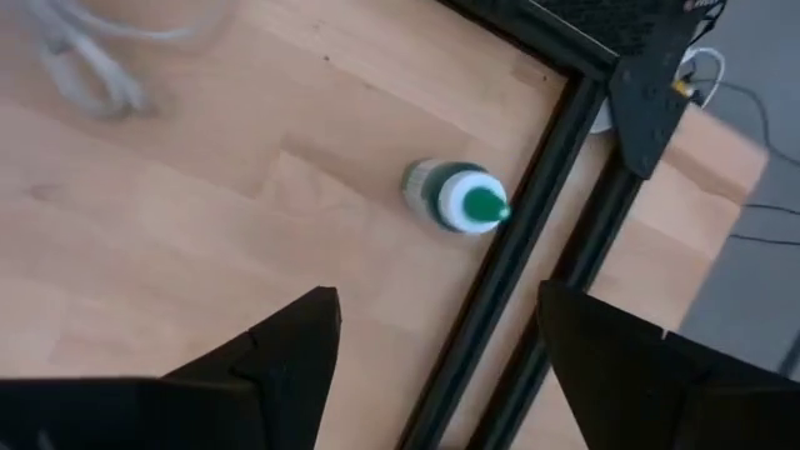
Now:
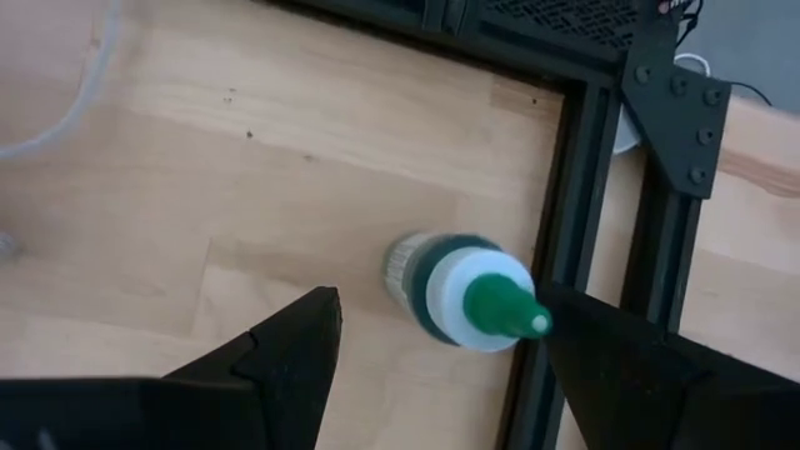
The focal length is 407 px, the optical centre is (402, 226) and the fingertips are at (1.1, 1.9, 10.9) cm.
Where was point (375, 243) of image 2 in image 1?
[402, 160]
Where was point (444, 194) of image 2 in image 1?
[460, 135]
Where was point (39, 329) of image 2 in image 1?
[155, 172]
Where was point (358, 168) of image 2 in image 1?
[401, 101]
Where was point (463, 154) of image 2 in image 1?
[481, 107]
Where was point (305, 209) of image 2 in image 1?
[357, 125]
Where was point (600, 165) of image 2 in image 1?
[577, 139]
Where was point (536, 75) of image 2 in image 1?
[551, 59]
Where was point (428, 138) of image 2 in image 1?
[458, 89]
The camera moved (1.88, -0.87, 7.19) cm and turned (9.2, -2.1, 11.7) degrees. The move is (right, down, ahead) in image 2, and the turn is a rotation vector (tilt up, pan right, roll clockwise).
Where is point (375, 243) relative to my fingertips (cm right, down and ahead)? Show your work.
Same point in image 1: (402, 160)
Lens distortion: small
Corrected for the turn = (402, 160) rotated by (-9.2, 2.1, -11.7) degrees = (410, 225)
Parallax in x = 410 - 375 = 35 px
Pixels from centre = 410 - 402 = 8 px
Depth = (focal length * move right - pixels from centre * move ahead) / parallax = (407 * 1.88 - 8 * 7.19) / 35 = (765.16 - 57.52) / 35 = 707.64 / 35 = 20.2 cm
Right of the camera = (x - centre x) * depth / focal length = (375 - 402) * 20.2 / 407 = -1.3 cm
Down from the camera = (y - centre y) * depth / focal length = (243 - 226) * 20.2 / 407 = 0.8 cm
From the fingertips = (right, down, depth) - fingertips = (-1.3, 0.8, 20.2) - (1.1, 1.9, 10.9) = (-2.4, -1.1, 9.3) cm
Is that point where the fingertips would close? no
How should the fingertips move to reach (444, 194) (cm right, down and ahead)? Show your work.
Same point in image 1: (460, 135)
Lens distortion: small
Corrected for the turn = (460, 135) rotated by (-9.2, 2.1, -11.7) degrees = (461, 190)
Parallax in x = 461 - 444 = 17 px
Pixels from centre = 461 - 402 = 59 px
Depth = (focal length * move right - pixels from centre * move ahead) / parallax = (407 * 1.88 - 59 * 7.19) / 17 = (765.16 - 424.21) / 17 = 340.95 / 17 = 20.1 cm
Right of the camera = (x - centre x) * depth / focal length = (444 - 402) * 20.1 / 407 = 2.1 cm
Down from the camera = (y - centre y) * depth / focal length = (194 - 226) * 20.1 / 407 = -1.6 cm
From the fingertips = (right, down, depth) - fingertips = (2.1, -1.6, 20.1) - (1.1, 1.9, 10.9) = (1.0, -3.5, 9.2) cm
Is that point where the fingertips would close? no
